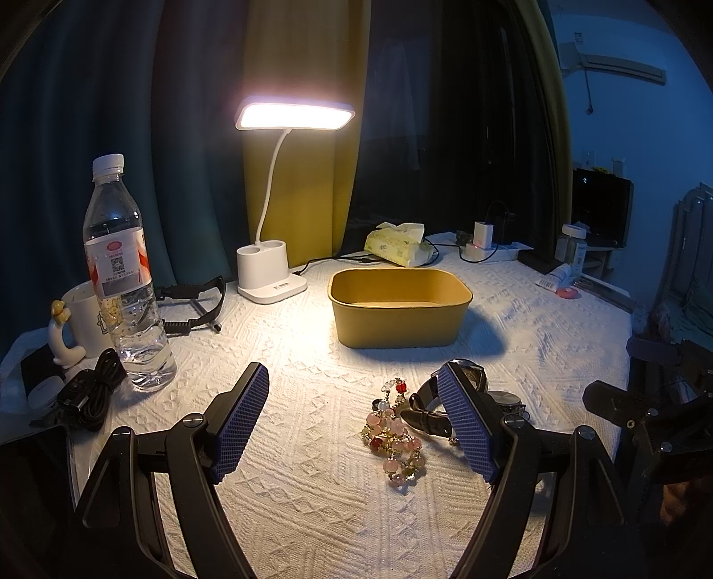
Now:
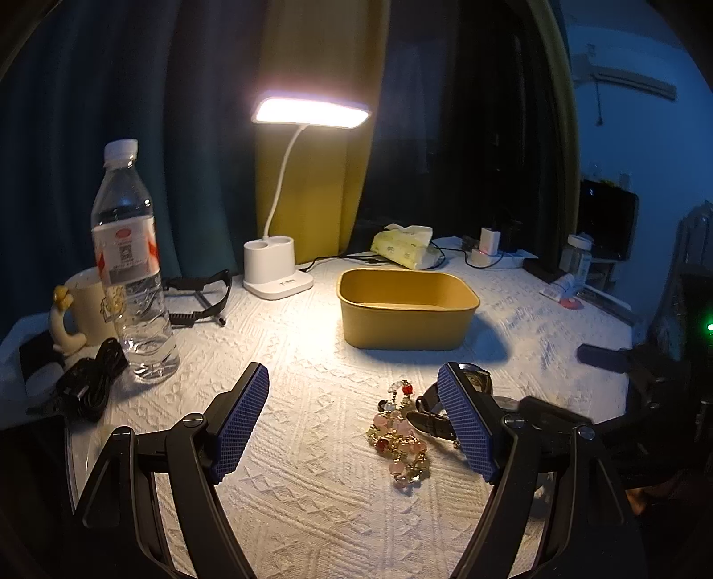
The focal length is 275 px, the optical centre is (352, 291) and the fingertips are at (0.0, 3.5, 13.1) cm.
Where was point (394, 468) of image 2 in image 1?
[388, 467]
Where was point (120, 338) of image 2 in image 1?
[118, 349]
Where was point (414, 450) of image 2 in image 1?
[409, 448]
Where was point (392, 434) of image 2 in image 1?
[386, 433]
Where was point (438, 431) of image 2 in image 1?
[432, 428]
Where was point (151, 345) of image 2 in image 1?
[148, 354]
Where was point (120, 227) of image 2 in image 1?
[111, 240]
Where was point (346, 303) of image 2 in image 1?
[338, 304]
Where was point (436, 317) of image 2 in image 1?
[429, 313]
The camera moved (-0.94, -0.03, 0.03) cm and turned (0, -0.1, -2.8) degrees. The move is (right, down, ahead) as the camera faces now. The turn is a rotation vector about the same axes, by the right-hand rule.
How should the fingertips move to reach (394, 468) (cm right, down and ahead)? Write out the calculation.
Match in image 1: (388, 467)
Lens distortion: too large to triangulate
Estimated depth ≈ 15.3 cm
Right of the camera ≈ 2.8 cm
Down from the camera ≈ 11.7 cm
From the fingertips = (right, down, depth) - fingertips = (2.8, 11.7, 15.3) - (0.0, 3.5, 13.1) = (2.8, 8.2, 2.2) cm
Between the fingers? no
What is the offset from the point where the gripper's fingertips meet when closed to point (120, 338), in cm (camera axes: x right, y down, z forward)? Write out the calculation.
Match in image 1: (118, 349)
Lens distortion: too large to triangulate
Estimated depth ≈ 18.3 cm
Right of the camera ≈ -21.4 cm
Down from the camera ≈ 4.4 cm
From the fingertips = (right, down, depth) - fingertips = (-21.4, 4.4, 18.3) - (0.0, 3.5, 13.1) = (-21.4, 0.9, 5.2) cm
Between the fingers? no
